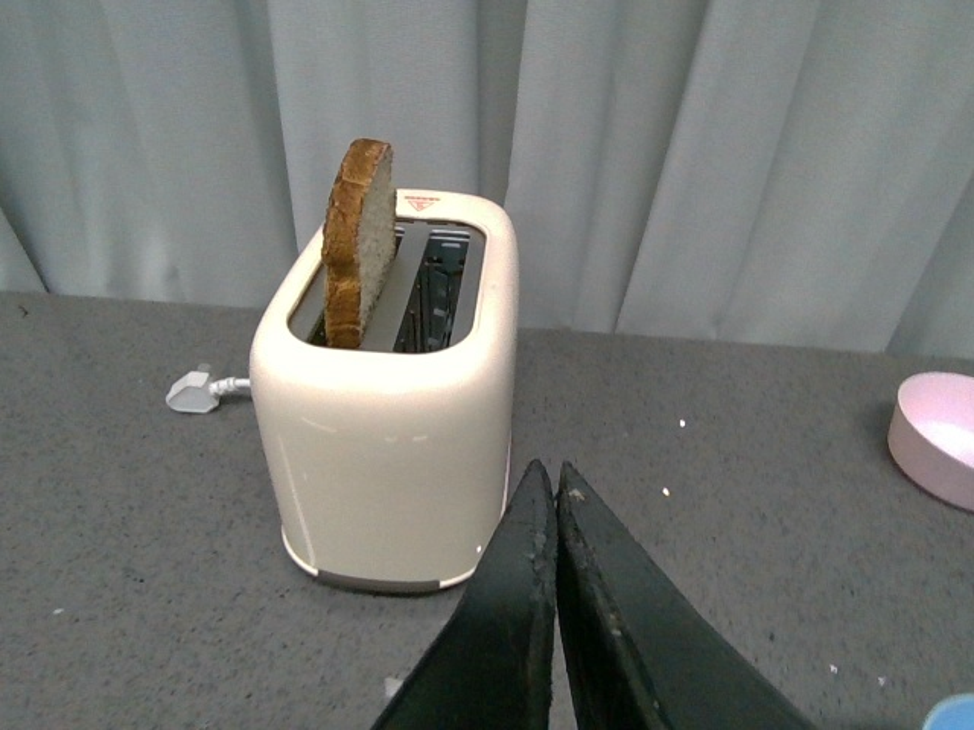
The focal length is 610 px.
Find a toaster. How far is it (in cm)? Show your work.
Position in the image: (387, 434)
Opposite edges: (251, 383), (511, 396)
Apparent size = √((511 - 251)² + (396 - 383)²) = 260 px
Physical size ≈ 12.2 cm
Distance from the camera = focal length × physical size / apparent size = 610 × 12.2 / 260 = 28.6 cm
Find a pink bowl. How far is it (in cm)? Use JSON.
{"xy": [948, 391], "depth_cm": 48.7}
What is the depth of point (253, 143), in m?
0.511
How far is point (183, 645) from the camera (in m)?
0.325
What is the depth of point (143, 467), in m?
0.428
